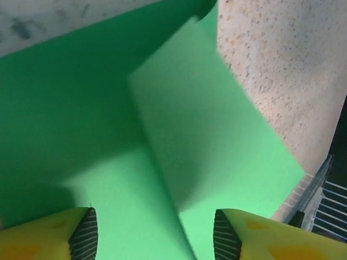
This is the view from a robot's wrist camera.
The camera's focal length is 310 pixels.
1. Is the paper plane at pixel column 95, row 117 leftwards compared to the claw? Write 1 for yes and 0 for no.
1
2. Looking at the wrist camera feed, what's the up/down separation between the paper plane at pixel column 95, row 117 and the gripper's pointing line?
3.1 cm up
